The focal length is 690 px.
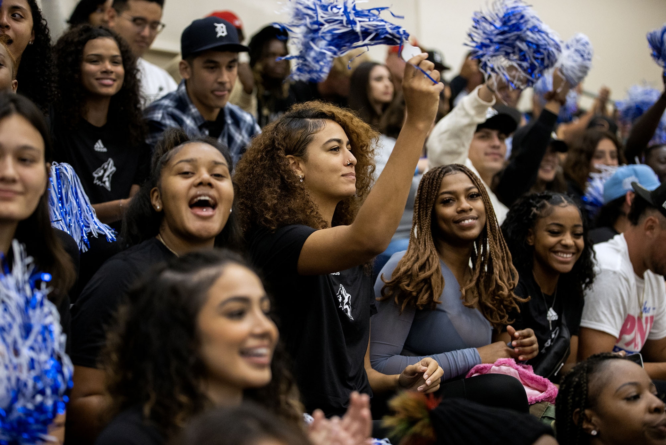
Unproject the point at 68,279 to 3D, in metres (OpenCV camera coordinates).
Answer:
(-0.81, 0.17, 2.10)

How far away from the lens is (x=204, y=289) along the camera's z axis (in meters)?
1.77

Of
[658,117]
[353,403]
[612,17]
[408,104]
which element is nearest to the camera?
[353,403]

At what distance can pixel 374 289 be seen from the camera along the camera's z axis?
3383mm

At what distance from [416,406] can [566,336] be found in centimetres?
194

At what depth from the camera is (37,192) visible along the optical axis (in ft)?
6.58

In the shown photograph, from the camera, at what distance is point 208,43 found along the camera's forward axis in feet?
13.7

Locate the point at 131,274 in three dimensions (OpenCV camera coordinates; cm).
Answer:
(-67, 17, 228)

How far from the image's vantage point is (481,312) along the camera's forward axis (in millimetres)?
3469

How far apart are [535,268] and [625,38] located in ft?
32.3

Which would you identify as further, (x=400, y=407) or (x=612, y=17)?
(x=612, y=17)

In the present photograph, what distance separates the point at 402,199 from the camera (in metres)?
2.31

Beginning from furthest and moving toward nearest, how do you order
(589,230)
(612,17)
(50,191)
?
(612,17)
(589,230)
(50,191)

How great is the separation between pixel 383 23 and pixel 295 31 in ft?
1.79

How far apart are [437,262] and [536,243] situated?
808 mm

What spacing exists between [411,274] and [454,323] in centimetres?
32

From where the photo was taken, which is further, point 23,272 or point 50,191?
point 50,191

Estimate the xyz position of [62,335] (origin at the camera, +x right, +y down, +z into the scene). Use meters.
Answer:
(-0.72, 0.30, 1.82)

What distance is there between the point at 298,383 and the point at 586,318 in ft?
6.84

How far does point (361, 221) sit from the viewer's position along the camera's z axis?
91.5 inches

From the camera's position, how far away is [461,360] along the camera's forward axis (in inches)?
124

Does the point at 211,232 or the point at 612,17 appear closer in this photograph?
the point at 211,232

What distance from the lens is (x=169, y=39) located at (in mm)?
6734
